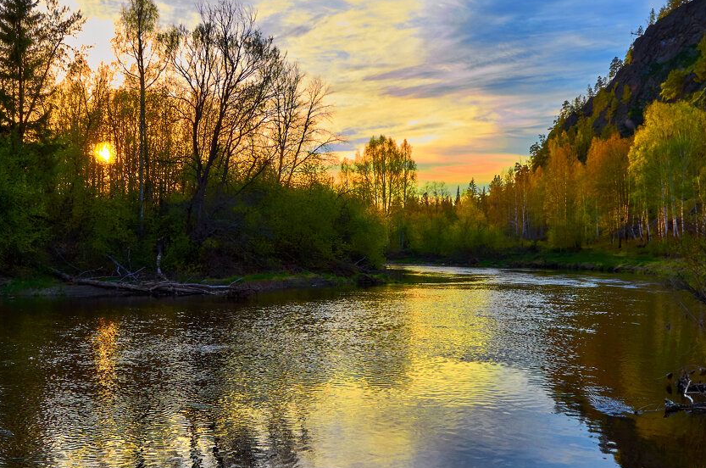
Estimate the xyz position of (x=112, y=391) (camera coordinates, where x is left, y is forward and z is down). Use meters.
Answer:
(5.61, 12.41, 3.66)

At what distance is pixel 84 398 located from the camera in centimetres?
1179

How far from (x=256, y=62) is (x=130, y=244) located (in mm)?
17389

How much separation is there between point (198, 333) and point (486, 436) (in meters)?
13.1

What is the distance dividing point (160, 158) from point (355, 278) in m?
19.9

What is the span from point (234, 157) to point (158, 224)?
9.51 m

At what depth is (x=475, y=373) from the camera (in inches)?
599

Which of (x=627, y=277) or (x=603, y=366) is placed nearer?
(x=603, y=366)

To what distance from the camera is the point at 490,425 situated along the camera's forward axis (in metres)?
10.8

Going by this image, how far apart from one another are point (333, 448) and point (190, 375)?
6.19m

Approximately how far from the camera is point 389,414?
37.2ft

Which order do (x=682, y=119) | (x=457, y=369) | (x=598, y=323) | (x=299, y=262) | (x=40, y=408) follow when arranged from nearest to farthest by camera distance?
(x=40, y=408) → (x=457, y=369) → (x=598, y=323) → (x=299, y=262) → (x=682, y=119)

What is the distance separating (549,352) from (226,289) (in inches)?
943

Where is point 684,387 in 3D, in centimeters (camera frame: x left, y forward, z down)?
(-766, 1325, 359)

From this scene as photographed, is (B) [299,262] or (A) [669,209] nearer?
(B) [299,262]

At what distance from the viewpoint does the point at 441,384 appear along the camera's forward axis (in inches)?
549

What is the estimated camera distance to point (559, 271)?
64.3m

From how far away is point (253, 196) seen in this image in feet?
154

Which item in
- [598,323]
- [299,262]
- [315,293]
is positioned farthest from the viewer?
[299,262]

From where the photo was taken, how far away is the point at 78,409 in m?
10.9

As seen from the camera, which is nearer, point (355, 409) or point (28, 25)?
point (355, 409)

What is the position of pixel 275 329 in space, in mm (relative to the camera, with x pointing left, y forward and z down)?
(3153, 22013, 3841)

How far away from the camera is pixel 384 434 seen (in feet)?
32.9
